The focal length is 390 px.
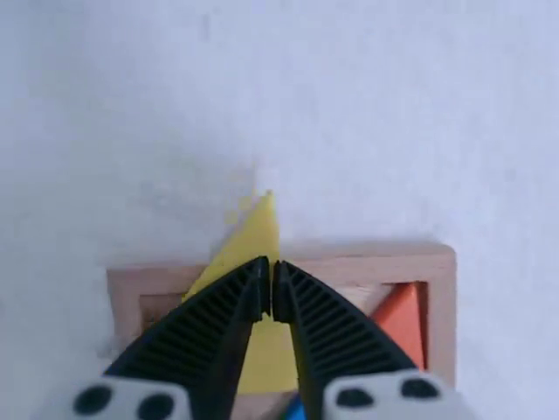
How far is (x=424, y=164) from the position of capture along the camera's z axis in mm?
135

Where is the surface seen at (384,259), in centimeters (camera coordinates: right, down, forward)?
(3.3, 1.7, 13.6)

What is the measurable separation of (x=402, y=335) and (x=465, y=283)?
3.0 centimetres

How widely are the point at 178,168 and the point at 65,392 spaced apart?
81 mm

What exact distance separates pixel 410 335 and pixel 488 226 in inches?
1.87

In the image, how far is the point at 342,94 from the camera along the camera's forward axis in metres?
0.131

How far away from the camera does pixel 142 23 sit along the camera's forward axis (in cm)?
12.7

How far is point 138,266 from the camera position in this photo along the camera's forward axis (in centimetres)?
14.2

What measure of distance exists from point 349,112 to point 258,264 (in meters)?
0.059

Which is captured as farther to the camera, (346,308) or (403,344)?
(403,344)

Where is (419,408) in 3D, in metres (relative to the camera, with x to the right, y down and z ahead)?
(0.023, 0.035, 0.070)

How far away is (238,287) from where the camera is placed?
0.113m

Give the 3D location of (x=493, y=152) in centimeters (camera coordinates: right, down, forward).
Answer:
(6.9, -1.9, 13.4)

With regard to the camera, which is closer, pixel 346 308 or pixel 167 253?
pixel 346 308

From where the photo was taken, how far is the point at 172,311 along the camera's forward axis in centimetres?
10.0

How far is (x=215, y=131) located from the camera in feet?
0.441

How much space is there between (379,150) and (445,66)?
3.3 cm

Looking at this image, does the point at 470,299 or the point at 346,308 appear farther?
the point at 470,299

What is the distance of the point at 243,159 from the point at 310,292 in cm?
5.4

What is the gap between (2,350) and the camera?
0.155m

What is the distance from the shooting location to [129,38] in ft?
0.421
